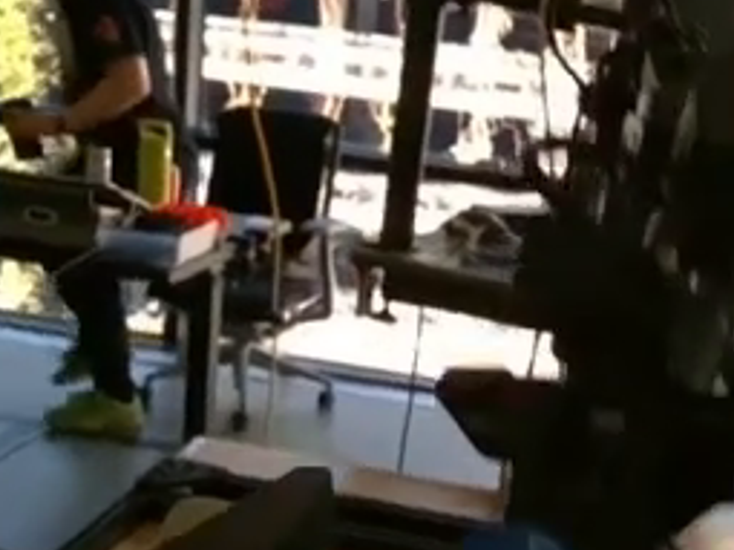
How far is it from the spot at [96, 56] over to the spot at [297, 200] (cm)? 75.4 cm
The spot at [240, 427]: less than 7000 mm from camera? yes
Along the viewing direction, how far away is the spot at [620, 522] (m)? 0.389 m
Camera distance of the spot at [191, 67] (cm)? 360.3 cm
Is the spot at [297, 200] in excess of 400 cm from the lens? no
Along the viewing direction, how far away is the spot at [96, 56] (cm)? 272.1 cm
